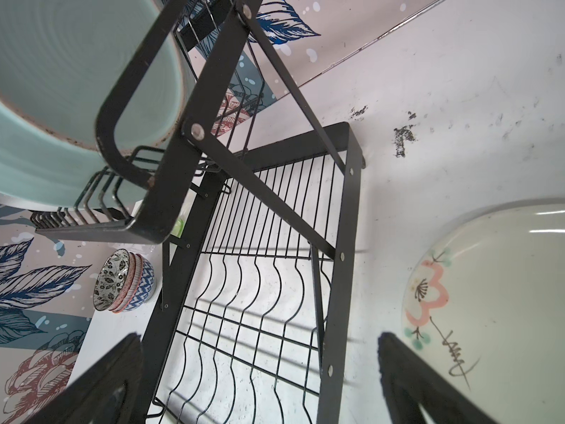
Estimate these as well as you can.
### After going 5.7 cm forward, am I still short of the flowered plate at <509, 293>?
yes

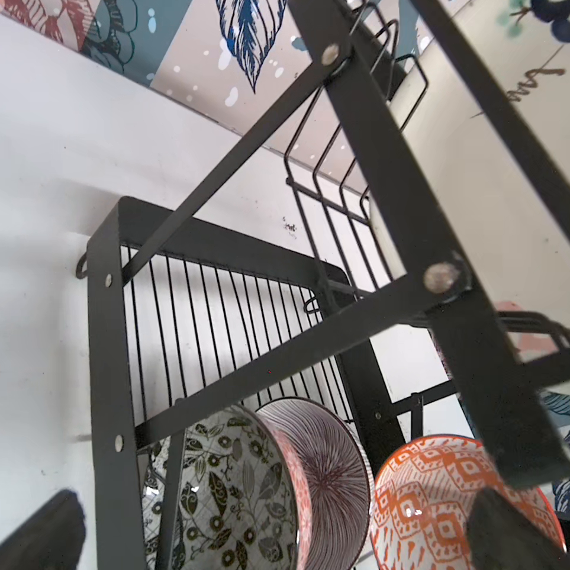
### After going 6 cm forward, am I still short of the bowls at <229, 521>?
yes

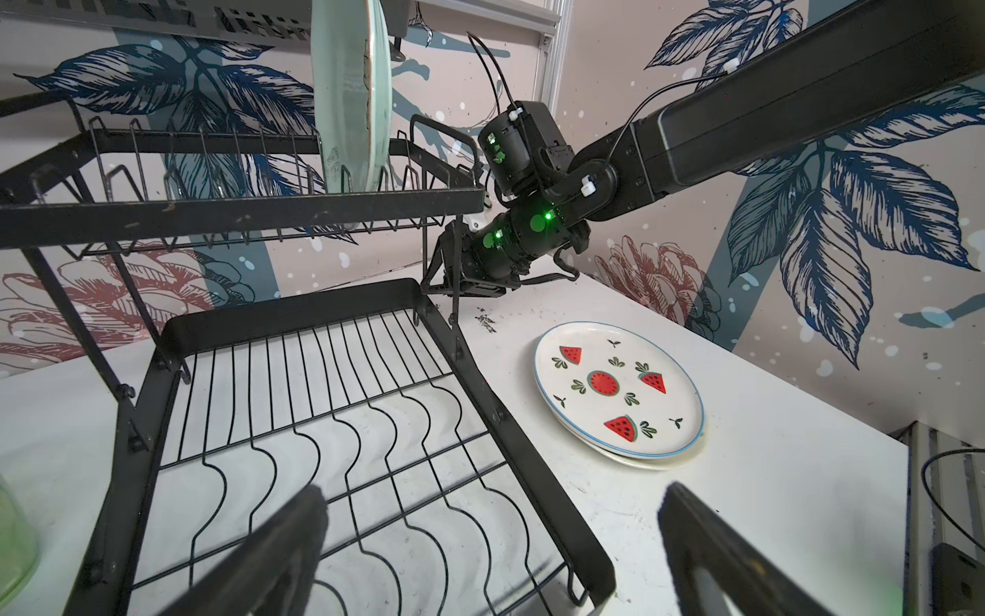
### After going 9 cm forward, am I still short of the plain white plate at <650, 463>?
yes

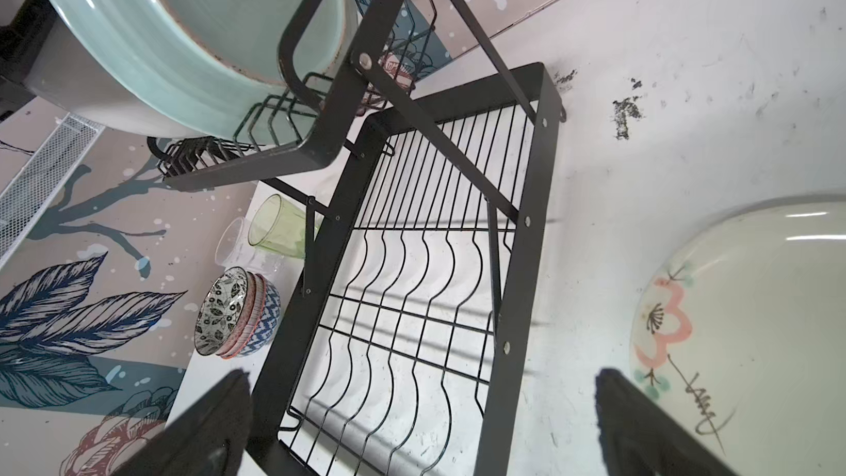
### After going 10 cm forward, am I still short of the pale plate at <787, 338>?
no

